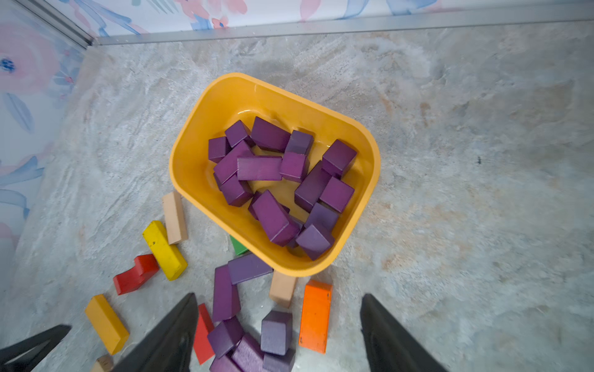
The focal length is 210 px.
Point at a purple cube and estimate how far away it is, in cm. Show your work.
Pixel: (271, 137)
Endpoints: (262, 149), (274, 125)
Size in the image = sqrt((274 - 262)^2 + (149 - 125)^2) = 27 px
Actual size: about 3.3 cm
Depth = focal length * actual size / size in the image = 210 * 3.3 / 27 = 25.7 cm
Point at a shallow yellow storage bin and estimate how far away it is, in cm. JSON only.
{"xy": [238, 97], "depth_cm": 29.3}
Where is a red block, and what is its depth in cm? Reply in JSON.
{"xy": [128, 281], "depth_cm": 30.8}
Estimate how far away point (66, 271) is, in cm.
37.4
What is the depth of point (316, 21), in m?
0.318
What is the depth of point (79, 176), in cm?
41.4
